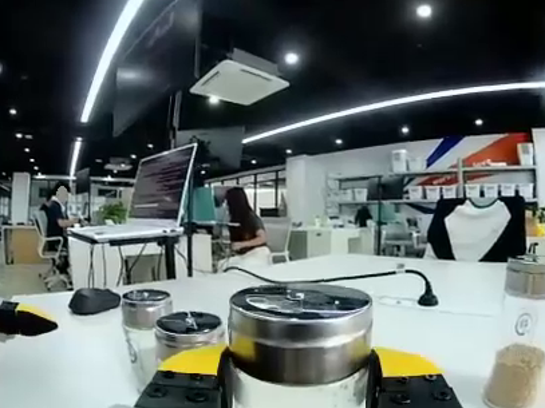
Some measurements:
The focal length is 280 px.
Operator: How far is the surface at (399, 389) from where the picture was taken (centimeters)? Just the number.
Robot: 6.4
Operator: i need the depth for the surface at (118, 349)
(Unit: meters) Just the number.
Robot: 0.263
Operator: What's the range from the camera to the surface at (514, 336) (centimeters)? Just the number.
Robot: 13.0
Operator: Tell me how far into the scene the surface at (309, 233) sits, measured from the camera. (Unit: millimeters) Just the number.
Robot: 3585
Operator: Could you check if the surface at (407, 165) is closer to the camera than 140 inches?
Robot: No
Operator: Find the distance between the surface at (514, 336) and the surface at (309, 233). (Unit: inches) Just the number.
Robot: 137.0
